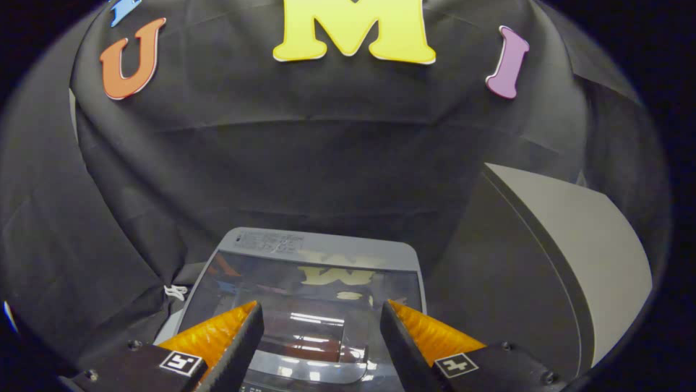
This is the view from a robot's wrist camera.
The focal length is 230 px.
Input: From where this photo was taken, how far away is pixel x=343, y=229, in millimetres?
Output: Approx. 744 mm
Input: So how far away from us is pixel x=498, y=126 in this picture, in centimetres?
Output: Approx. 54.2 cm
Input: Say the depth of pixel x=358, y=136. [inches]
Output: Approx. 22.0 in
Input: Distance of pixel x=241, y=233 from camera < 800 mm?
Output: Yes
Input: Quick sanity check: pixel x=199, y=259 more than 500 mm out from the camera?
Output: Yes
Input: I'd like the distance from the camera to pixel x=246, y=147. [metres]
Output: Approx. 0.558 m
